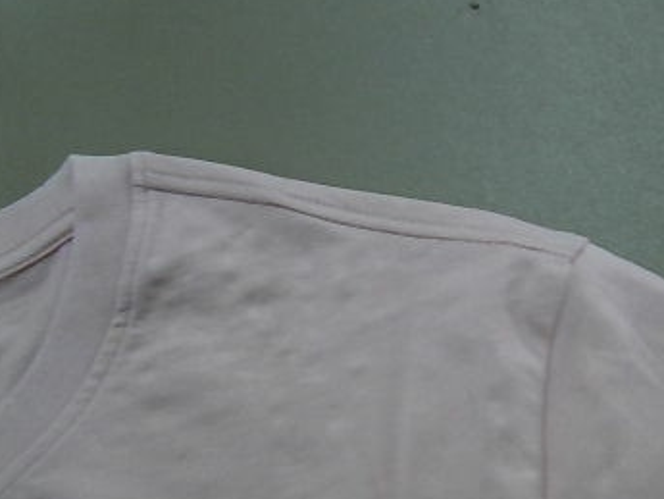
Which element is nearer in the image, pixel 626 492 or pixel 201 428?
pixel 626 492

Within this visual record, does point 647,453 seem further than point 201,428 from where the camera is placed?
No

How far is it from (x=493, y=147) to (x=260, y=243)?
2.83 inches

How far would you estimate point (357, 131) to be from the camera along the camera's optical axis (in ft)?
0.88

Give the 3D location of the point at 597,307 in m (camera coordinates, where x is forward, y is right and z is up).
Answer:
(0.223, 0.068, -0.015)

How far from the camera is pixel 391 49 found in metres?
0.28

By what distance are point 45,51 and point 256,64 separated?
0.07 m

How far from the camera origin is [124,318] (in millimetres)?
251

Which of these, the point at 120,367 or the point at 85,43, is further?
the point at 85,43

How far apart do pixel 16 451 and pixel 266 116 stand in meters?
0.12

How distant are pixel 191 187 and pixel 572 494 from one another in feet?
0.45

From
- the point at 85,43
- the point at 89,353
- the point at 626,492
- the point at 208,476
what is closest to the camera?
the point at 626,492

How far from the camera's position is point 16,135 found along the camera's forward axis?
29.1 centimetres

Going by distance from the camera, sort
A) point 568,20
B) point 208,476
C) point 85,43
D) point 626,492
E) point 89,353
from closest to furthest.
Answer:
point 626,492 < point 208,476 < point 89,353 < point 568,20 < point 85,43

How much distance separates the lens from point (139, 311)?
251 mm

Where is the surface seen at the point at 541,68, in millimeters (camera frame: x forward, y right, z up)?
(265, 62, 53)

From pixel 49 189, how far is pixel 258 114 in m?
0.07

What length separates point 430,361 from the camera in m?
0.23

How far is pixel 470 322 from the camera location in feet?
0.75

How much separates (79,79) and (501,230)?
147 mm

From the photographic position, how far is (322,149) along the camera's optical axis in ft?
0.88

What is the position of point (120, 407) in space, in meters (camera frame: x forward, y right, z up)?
(0.238, -0.056, -0.042)

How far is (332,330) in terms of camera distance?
0.24m
